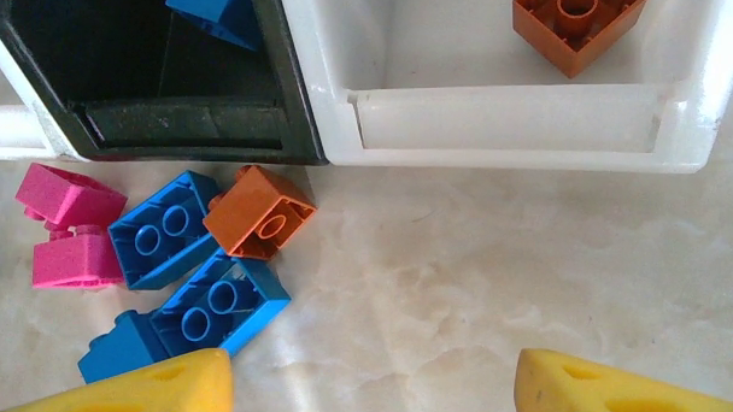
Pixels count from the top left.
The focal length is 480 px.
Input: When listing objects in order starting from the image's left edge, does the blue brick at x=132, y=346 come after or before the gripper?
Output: before
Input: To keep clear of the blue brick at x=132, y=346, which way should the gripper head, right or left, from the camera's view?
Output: right
